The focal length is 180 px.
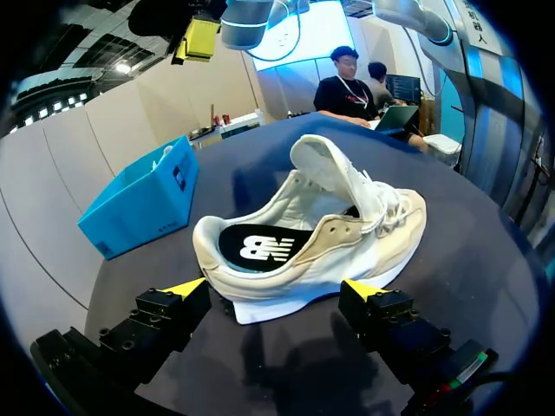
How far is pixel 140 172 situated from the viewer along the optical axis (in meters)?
0.566

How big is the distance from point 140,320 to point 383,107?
2042 mm

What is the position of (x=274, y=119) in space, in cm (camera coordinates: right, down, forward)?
(-1.3, -115.0, 205.5)

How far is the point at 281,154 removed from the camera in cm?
52.6

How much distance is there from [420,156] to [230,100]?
2213 mm

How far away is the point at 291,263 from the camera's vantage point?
13.2 centimetres

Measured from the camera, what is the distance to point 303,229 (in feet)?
0.664

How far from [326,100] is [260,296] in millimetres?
1503

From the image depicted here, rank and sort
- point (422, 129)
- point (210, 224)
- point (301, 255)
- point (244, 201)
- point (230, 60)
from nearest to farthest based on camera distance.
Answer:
point (301, 255), point (210, 224), point (244, 201), point (230, 60), point (422, 129)

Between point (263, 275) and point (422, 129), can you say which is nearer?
point (263, 275)

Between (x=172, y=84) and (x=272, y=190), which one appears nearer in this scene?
(x=272, y=190)

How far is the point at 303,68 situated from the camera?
153.5cm

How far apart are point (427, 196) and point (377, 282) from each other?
8.97 inches

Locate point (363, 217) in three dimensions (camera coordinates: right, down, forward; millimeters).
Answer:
(69, 4, 132)

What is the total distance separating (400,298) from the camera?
0.061 meters

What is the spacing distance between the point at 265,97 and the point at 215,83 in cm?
66.5

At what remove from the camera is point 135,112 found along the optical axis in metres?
1.639

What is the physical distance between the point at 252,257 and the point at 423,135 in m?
2.775

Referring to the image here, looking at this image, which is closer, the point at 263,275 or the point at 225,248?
the point at 263,275

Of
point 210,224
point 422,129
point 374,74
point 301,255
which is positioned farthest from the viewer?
point 422,129

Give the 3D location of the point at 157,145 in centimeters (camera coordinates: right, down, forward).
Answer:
(-168.3, -96.0, 209.3)

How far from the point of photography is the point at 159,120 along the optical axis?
6.194 ft

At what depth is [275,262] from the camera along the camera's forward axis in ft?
0.519
